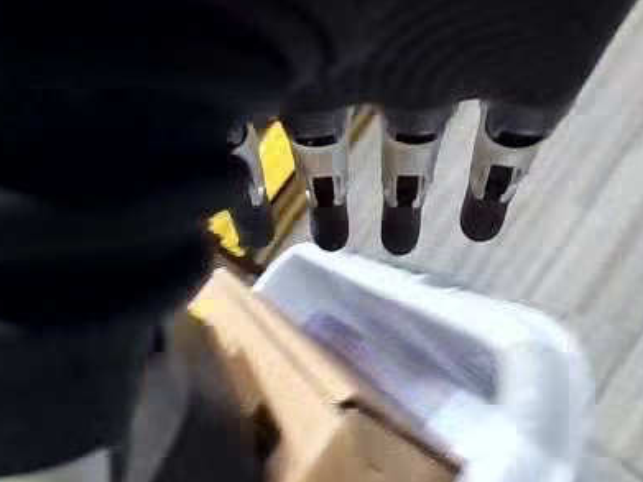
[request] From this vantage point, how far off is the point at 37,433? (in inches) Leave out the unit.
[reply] 2.1
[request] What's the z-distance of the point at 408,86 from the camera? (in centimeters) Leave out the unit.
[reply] 9.1
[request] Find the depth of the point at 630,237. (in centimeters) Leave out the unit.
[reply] 82.4
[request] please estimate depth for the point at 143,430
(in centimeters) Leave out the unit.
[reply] 15.6
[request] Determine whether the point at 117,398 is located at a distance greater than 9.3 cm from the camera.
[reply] No
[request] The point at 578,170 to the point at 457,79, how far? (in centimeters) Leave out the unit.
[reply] 101.6
